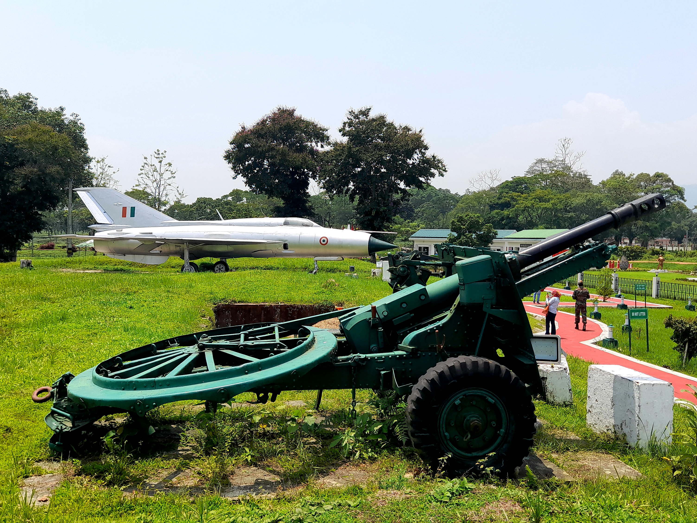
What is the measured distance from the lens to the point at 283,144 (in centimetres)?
4962

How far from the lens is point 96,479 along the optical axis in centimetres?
413

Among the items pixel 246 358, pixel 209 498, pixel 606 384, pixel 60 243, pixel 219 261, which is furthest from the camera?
pixel 60 243

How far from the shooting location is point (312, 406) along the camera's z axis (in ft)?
20.8

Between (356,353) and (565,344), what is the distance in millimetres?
10010

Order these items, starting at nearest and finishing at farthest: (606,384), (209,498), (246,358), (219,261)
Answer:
(209,498)
(246,358)
(606,384)
(219,261)

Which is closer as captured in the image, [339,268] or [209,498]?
[209,498]

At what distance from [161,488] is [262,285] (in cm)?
1234

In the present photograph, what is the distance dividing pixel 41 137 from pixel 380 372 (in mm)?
37979

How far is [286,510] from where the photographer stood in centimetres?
361

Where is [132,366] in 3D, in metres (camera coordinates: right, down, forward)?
(-1.88, 0.92, 4.61)

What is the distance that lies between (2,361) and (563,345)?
11923 mm

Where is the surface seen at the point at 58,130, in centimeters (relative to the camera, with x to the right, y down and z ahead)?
(-2542, -1148, 4662)

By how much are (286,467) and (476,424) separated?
1.65 meters

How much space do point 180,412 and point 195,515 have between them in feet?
8.24

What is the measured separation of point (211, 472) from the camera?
14.0ft

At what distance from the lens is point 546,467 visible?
465 centimetres

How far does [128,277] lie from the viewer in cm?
1684

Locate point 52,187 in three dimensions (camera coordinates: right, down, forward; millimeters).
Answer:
(-20951, -5230, 37644)

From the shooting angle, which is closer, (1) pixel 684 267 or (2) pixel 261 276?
(2) pixel 261 276

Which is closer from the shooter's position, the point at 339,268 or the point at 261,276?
the point at 261,276

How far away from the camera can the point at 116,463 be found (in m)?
4.25

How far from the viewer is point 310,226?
921 inches
